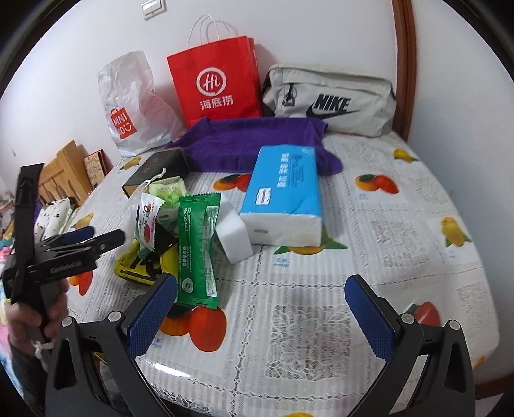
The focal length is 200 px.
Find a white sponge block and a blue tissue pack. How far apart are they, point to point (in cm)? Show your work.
White sponge block: pixel (231, 229), depth ≈ 20.1 cm
Blue tissue pack: pixel (281, 210), depth ≈ 20.4 cm
Difference across the image ≈ 5.5 cm
Depth difference = 20.4 - 20.1 = 0.3 cm
Total distance = √(difference across the image² + depth difference²) = √(5.5² + 0.3²) = 5.5 cm
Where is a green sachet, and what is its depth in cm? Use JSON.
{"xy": [197, 210], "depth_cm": 21.1}
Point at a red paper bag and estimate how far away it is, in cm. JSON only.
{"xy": [217, 84], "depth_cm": 43.8}
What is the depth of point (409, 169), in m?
0.324
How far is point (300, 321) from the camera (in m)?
0.173
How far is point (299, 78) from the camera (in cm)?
40.2
